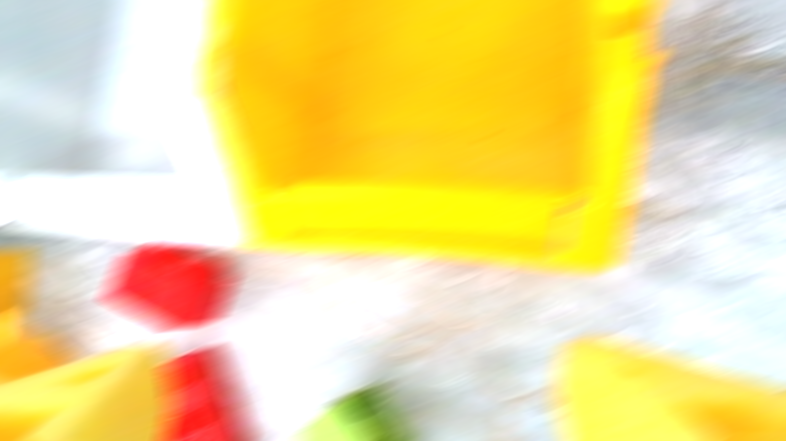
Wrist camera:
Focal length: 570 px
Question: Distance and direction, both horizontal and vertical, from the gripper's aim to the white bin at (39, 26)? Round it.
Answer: 14 centimetres to the left, then 2 centimetres up

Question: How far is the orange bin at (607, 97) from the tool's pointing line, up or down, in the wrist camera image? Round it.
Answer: 3 centimetres up

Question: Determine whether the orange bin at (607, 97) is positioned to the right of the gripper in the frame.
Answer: yep

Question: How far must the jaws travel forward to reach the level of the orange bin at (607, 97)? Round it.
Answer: 6 centimetres

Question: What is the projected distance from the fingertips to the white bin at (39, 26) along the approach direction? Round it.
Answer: 18 centimetres

